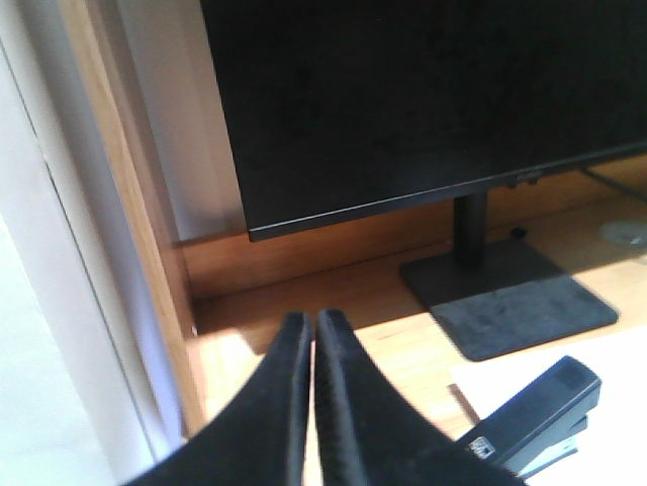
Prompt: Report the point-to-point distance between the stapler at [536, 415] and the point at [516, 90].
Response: Around 10.2 inches, point to point.

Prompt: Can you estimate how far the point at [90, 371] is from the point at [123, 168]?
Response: Around 7.4 inches.

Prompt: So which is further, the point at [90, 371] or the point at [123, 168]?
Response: The point at [90, 371] is the farther one.

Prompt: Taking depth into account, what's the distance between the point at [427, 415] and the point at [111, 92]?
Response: It's about 13.9 inches.

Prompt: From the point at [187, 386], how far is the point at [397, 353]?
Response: approx 8.3 inches

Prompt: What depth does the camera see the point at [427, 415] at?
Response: Maybe 17.0 inches.

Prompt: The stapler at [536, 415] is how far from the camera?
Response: Approximately 13.3 inches.

